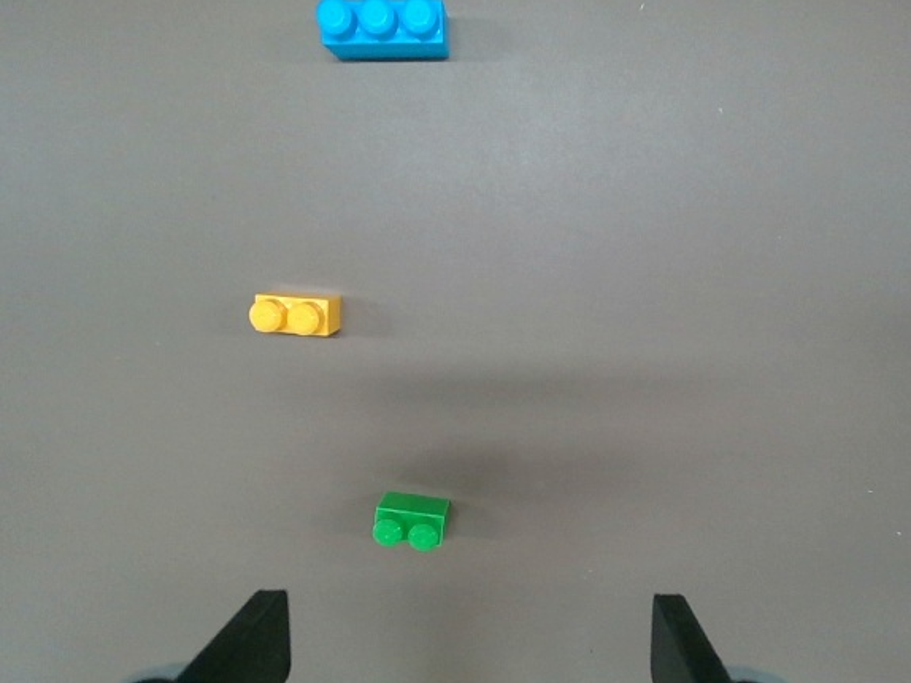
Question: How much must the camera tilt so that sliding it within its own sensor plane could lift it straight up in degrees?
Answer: 79

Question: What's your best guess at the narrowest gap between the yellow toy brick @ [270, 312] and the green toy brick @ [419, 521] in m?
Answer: 0.155

